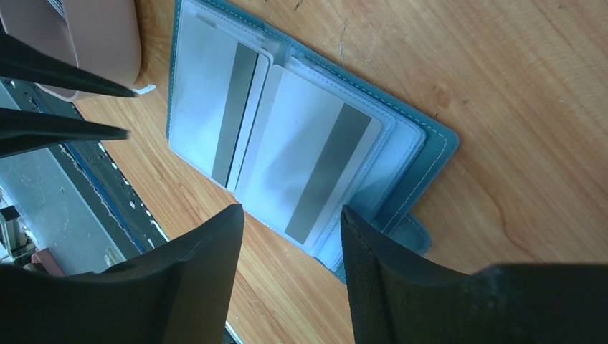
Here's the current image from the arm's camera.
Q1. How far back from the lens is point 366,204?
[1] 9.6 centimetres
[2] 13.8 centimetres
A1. 2

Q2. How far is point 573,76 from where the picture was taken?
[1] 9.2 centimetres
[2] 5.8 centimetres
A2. 1

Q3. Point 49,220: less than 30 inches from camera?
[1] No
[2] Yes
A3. 2

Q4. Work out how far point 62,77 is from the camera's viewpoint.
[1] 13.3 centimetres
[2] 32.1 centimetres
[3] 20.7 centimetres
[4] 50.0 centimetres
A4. 1

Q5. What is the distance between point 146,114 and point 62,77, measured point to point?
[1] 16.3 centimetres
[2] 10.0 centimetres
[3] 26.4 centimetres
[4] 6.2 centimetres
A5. 2

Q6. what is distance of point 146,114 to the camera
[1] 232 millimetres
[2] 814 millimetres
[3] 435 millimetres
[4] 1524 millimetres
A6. 1

